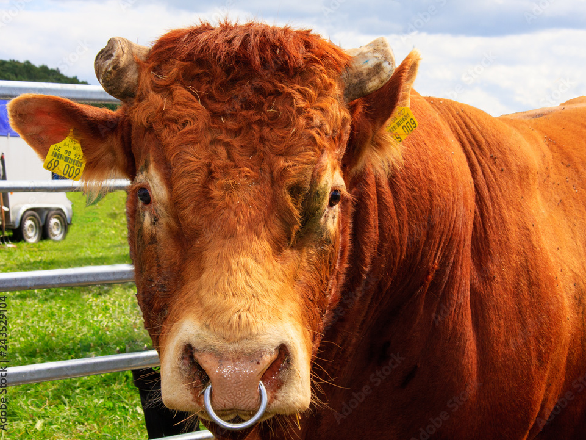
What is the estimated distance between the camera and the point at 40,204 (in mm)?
16813

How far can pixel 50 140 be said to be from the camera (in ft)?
8.49

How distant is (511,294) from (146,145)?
199 cm

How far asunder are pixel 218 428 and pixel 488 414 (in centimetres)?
142

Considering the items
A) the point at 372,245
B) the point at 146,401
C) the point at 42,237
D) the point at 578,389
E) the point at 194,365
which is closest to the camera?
the point at 194,365

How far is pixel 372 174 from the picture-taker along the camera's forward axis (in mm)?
2491

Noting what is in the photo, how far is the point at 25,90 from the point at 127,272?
1.38 meters

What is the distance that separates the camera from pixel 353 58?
2.26m

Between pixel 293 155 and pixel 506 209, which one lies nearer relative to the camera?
pixel 293 155

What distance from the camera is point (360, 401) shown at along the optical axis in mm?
2663

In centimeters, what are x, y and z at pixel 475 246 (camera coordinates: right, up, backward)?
(100, -14, -274)

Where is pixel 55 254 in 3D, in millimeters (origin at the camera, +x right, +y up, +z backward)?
(-6133, -880, -12918)

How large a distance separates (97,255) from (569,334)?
11.6m

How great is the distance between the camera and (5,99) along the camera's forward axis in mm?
3320

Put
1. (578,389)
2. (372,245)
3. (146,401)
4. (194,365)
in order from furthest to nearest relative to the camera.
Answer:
(146,401) → (578,389) → (372,245) → (194,365)

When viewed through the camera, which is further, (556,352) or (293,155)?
(556,352)

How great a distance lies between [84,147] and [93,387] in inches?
120

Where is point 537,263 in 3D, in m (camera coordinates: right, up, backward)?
(1.36, -0.24, -2.77)

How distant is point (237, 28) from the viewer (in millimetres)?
2163

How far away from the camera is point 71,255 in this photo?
12.6 metres

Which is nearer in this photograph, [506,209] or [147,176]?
[147,176]

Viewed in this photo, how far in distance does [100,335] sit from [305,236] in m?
4.90

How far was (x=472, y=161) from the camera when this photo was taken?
292 centimetres
